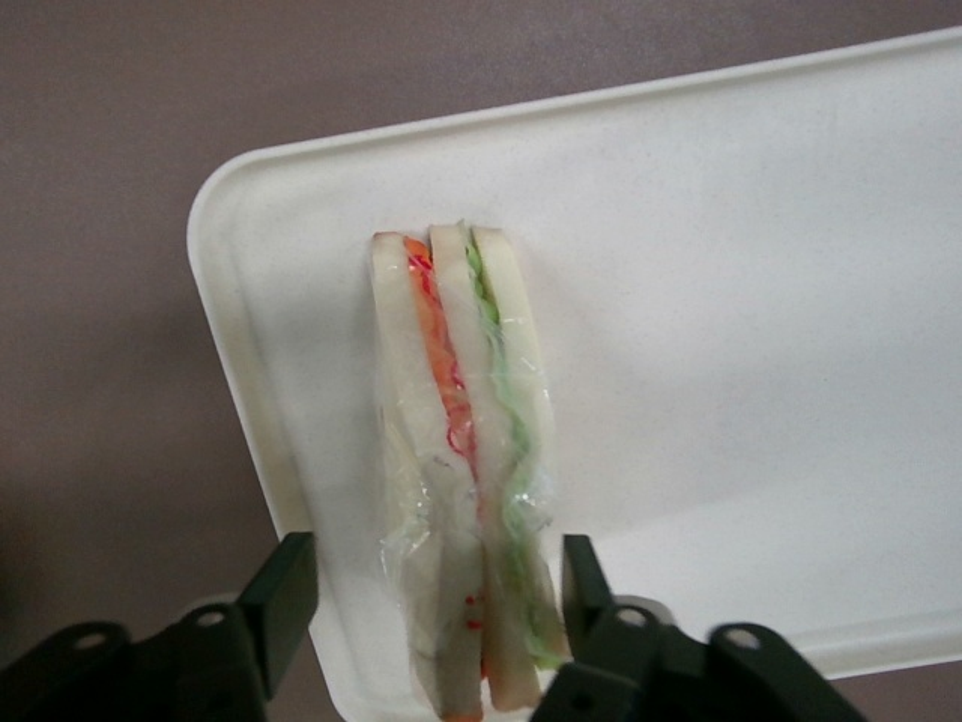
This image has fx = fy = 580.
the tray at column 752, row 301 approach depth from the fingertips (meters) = 0.072
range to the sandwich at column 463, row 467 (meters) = 0.162
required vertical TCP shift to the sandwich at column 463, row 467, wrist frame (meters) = up 0.025
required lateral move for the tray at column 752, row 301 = right
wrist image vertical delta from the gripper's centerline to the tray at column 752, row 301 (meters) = up 0.067
